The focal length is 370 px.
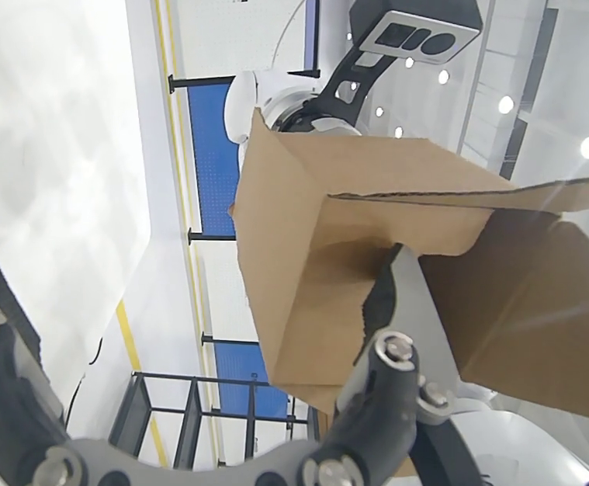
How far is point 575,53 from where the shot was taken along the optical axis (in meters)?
3.942

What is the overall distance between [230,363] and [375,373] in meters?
4.044

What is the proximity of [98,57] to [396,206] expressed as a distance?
0.487 metres

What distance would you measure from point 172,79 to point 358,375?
3.085 meters

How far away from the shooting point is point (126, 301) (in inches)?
79.40

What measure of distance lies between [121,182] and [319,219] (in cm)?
52.0

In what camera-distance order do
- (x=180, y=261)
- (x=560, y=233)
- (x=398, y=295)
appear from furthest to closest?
(x=180, y=261) > (x=560, y=233) > (x=398, y=295)

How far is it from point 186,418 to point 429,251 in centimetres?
211.0

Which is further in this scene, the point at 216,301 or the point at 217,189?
the point at 216,301

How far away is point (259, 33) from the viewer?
2602 millimetres

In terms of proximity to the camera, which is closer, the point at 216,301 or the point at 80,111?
the point at 80,111

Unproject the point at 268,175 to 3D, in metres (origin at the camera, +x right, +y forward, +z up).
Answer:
(-0.011, 0.166, 0.030)

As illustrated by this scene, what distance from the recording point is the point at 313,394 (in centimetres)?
15.2

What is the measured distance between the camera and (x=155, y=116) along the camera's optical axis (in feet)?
8.280

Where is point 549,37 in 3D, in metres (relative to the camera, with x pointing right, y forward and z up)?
(2.546, 4.168, 2.062)

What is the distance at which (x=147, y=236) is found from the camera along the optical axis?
2.319 ft

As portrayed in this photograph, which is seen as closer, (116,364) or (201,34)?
(116,364)

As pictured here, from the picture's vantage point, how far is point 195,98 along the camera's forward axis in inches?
112.34

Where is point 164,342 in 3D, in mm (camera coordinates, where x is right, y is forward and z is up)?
(-969, 2709, -765)

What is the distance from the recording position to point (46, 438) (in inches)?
2.24

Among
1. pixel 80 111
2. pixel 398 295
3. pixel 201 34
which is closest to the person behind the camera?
pixel 398 295

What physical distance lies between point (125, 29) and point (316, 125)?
1.464 feet

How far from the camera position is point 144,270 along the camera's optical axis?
2.308m
